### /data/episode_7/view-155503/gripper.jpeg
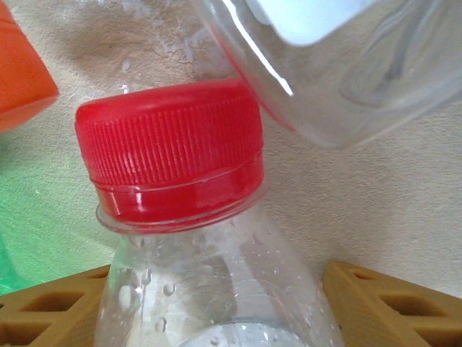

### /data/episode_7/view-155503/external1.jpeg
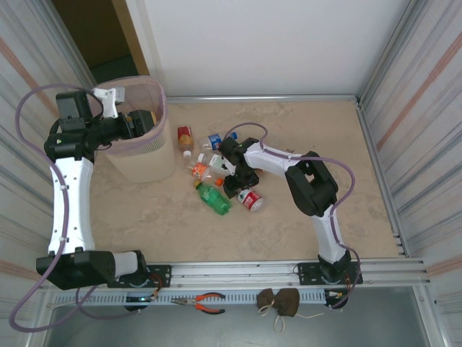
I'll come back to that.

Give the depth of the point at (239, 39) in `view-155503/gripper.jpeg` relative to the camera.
Approximately 6.5 cm.
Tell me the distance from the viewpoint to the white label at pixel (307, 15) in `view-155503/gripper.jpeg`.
Approximately 6.1 cm.
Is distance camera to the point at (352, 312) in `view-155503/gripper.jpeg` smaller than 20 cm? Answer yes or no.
Yes.
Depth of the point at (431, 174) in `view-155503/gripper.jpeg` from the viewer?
Approximately 7.5 cm.
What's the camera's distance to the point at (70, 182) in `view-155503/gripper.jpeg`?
Approximately 9.1 cm.
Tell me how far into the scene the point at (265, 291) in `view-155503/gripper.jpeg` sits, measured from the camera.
Approximately 6.2 cm.
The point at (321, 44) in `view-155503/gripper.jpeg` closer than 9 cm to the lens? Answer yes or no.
Yes.
